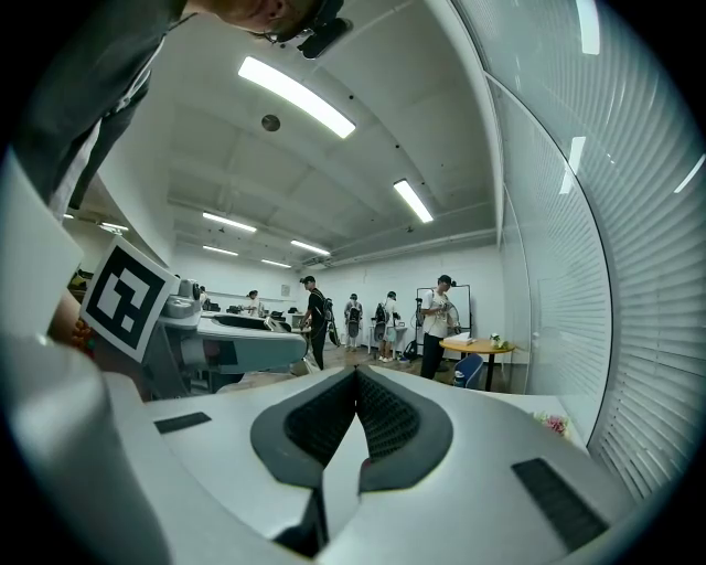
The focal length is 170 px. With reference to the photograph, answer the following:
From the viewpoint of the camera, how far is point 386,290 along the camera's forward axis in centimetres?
467.0

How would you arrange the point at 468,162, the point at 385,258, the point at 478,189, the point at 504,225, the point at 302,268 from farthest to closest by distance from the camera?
the point at 302,268, the point at 385,258, the point at 478,189, the point at 468,162, the point at 504,225

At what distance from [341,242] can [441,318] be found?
4.416 m

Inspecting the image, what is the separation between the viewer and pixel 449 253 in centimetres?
365.9

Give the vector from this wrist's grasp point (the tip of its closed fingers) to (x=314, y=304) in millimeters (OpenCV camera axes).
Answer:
(-718, 285, 2653)

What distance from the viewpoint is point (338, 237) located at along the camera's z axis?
545.9 cm

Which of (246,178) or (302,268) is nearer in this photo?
(246,178)

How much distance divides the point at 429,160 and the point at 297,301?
261.26 inches

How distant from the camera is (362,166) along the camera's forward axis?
8.897 feet

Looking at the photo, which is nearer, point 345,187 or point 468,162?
point 468,162

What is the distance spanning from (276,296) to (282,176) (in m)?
4.833

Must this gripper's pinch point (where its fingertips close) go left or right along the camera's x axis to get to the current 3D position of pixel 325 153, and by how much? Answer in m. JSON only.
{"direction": "left", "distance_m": 0.546}

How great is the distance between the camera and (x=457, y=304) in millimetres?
3106

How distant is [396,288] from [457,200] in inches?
104.37

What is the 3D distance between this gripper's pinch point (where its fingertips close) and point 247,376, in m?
3.009

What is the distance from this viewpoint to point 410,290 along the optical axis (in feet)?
13.670

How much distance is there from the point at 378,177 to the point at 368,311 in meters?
3.562

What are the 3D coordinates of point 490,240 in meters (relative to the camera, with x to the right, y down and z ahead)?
(2.925, -0.975, 3.045)

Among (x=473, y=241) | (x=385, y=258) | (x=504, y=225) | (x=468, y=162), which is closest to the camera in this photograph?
(x=504, y=225)

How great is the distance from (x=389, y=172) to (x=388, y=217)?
155.6cm

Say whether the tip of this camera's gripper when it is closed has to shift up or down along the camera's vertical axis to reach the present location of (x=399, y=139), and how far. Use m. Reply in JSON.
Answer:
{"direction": "up", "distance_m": 2.257}

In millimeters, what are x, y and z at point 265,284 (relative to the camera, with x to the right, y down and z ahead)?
(-3755, 2, 6260)

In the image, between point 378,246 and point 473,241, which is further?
point 378,246

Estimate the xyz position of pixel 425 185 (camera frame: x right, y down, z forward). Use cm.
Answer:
(139.8, -203.6, 302.2)

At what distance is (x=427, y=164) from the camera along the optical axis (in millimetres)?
2431

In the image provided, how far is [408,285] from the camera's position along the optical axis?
424.6 cm

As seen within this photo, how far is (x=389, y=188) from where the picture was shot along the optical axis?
3.240 m
